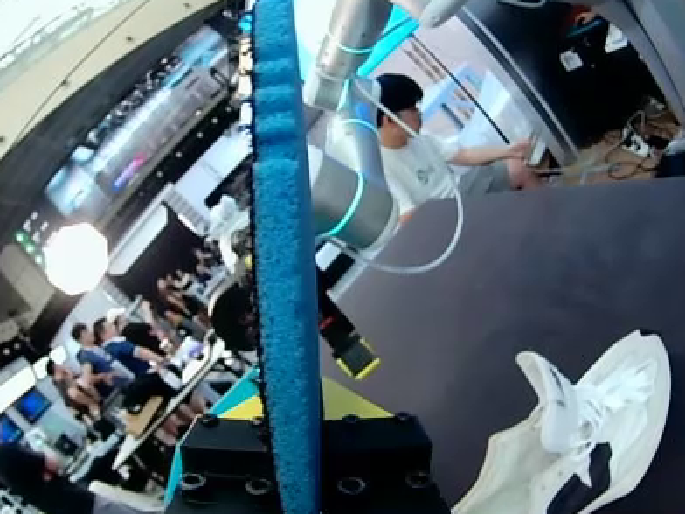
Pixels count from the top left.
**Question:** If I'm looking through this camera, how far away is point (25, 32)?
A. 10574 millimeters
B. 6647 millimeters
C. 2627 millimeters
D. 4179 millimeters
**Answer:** C

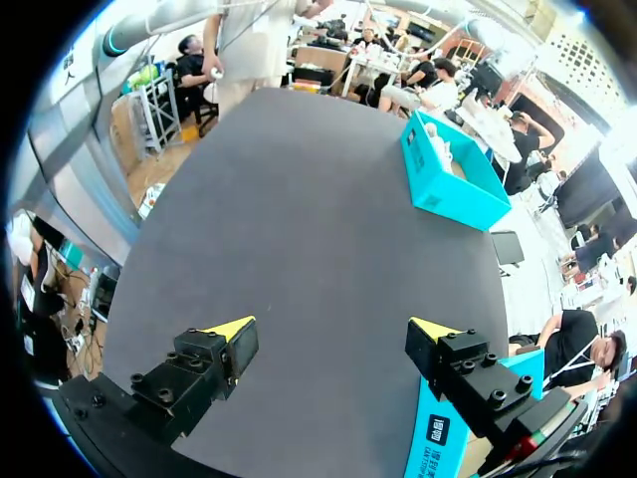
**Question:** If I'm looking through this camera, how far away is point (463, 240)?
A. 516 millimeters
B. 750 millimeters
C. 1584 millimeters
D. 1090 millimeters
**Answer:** A

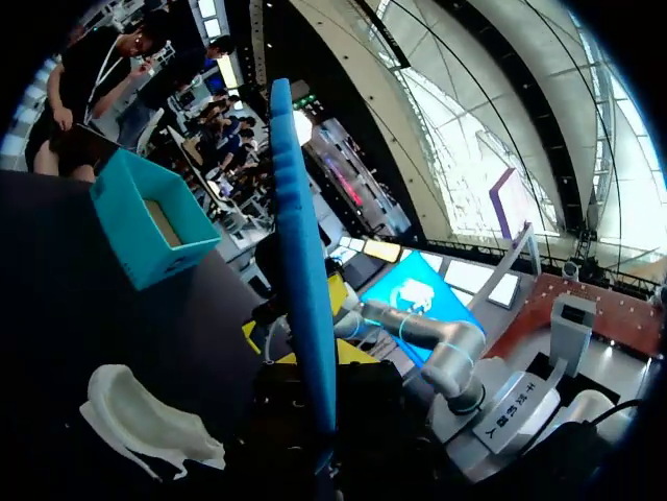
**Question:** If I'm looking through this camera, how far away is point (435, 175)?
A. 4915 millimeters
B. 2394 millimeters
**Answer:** A

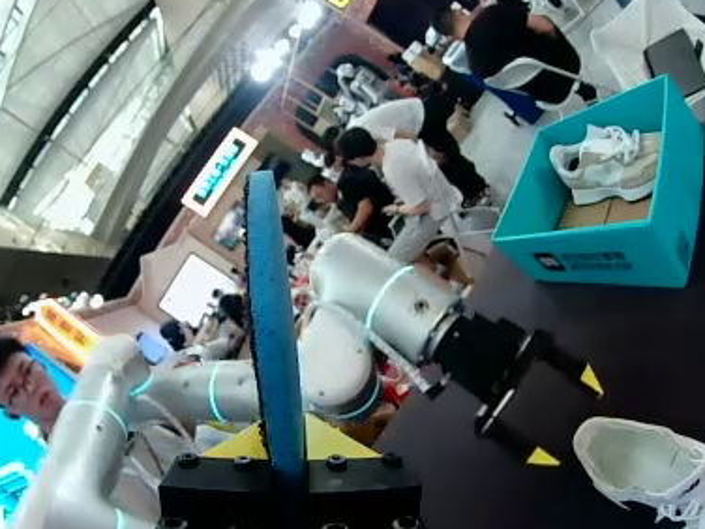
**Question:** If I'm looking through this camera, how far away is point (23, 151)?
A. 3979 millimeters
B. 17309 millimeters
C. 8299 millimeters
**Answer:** A

